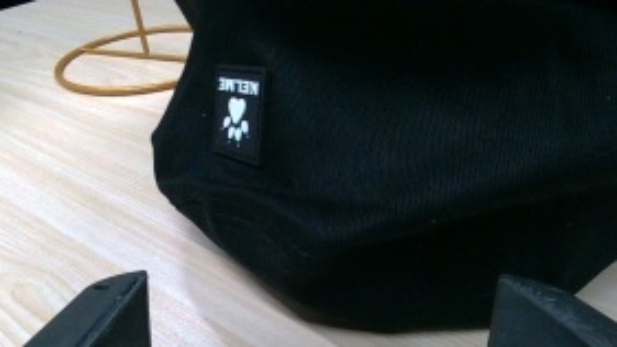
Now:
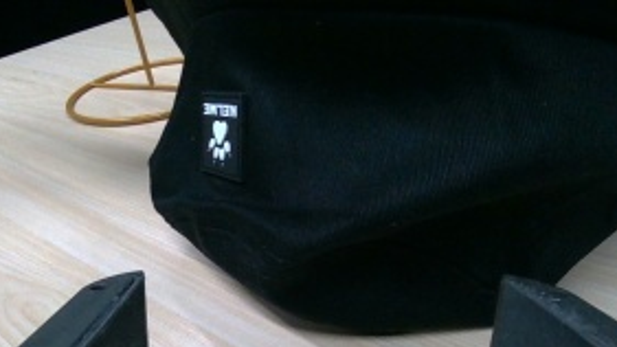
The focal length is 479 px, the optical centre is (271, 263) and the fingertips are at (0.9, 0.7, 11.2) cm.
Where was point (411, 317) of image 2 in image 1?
[431, 315]
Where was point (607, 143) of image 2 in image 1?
out of view
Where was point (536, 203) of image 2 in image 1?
[583, 204]
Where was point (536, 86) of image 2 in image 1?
[600, 77]
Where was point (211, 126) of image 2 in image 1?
[227, 103]
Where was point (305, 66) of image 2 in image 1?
[337, 43]
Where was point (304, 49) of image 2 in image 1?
[337, 24]
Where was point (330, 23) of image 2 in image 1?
out of view
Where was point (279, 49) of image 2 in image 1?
[310, 22]
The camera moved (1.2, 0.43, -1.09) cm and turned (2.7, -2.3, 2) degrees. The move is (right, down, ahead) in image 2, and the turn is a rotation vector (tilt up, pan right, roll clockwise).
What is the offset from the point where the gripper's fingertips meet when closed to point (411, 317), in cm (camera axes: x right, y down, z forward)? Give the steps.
In image 1: (431, 315)
Lens distortion: small
Without the rotation = (431, 315) rotated by (-2.7, 2.3, -2) degrees = (456, 333)
Disparity in x = 456 − 411 = 45 px
Pixels from centre = 456 − 271 = 185 px
Depth = (focal length × move right − pixels from centre × move ahead) ÷ disparity = (479 × 1.2 − 185 × (-1.09)) ÷ 45 = (574.8 − (-201.65)) ÷ 45 = 776.45 ÷ 45 = 17.3 cm
Right of the camera = (x − centre x) × depth ÷ focal length = (411 − 271) × 17.3 ÷ 479 = 5.1 cm
Down from the camera = (y − centre y) × depth ÷ focal length = (317 − 263) × 17.3 ÷ 479 = 2.0 cm
From the fingertips = (right, down, depth) − fingertips = (5.1, 2.0, 17.3) − (0.9, 0.7, 11.2) = (4.2, 1.3, 6.1) cm
Between the fingers? no
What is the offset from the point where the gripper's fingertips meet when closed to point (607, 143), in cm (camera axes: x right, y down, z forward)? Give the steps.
In image 1: out of view, so can't triangulate
Depth by eye ≈ 12.7 cm
Right of the camera = (x − centre x) × depth ÷ focal length = (607 − 271) × 12.7 ÷ 479 = 8.9 cm
Down from the camera = (y − centre y) × depth ÷ focal length = (143 − 263) × 12.7 ÷ 479 = -3.2 cm
From the fingertips = (right, down, depth) − fingertips = (8.9, -3.2, 12.7) − (0.9, 0.7, 11.2) = (8.0, -3.9, 1.5) cm
Between the fingers? no
